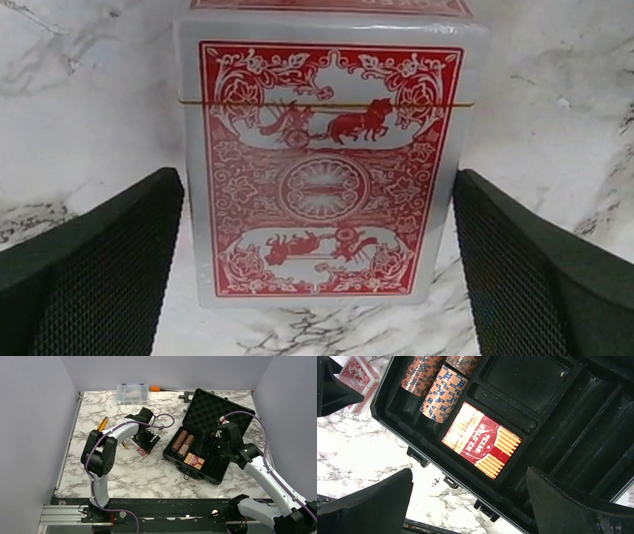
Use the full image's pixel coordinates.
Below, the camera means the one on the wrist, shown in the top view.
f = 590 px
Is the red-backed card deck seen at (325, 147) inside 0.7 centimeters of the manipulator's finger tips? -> no
